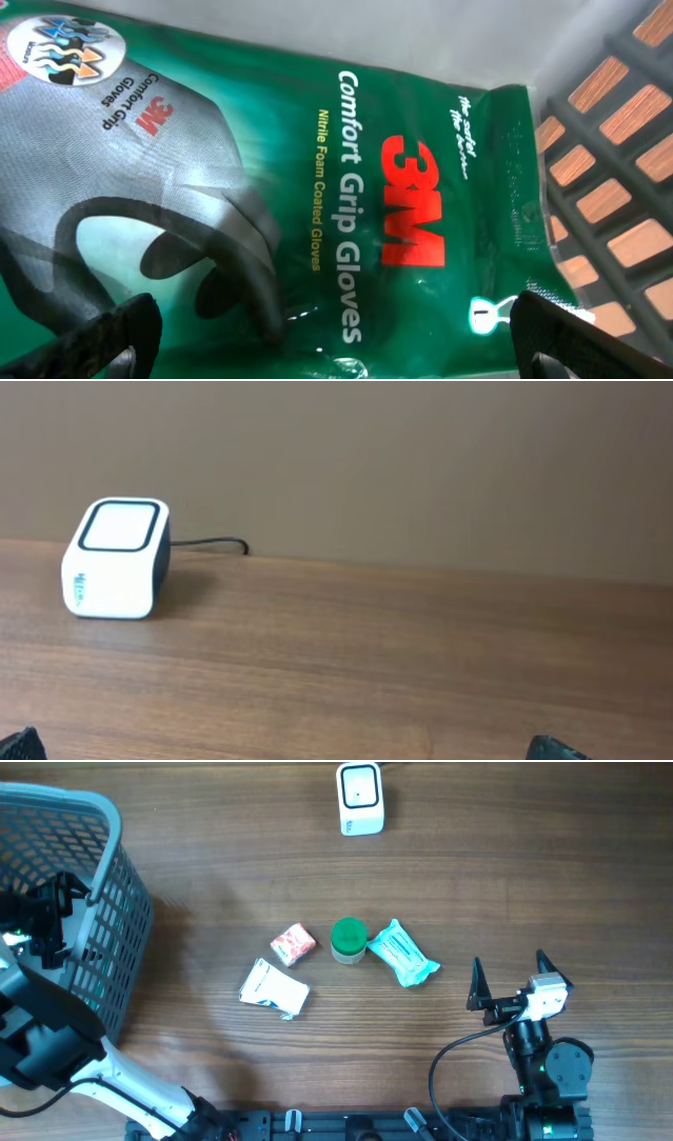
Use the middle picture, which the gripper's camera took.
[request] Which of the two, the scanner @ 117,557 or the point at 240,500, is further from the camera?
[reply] Of the scanner @ 117,557 and the point at 240,500, the more remote from the camera is the point at 240,500.
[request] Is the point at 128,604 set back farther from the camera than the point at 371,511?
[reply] no
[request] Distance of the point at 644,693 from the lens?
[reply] In this image, the depth of the point at 644,693 is roughly 44.2 centimeters.
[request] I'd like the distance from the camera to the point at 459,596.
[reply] The point at 459,596 has a depth from the camera of 57.9 centimeters.
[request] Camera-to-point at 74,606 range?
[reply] The range from the camera to the point at 74,606 is 46.2 centimeters.
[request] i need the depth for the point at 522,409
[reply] From the viewpoint of this photo, the point at 522,409 is 55.9 centimeters away.
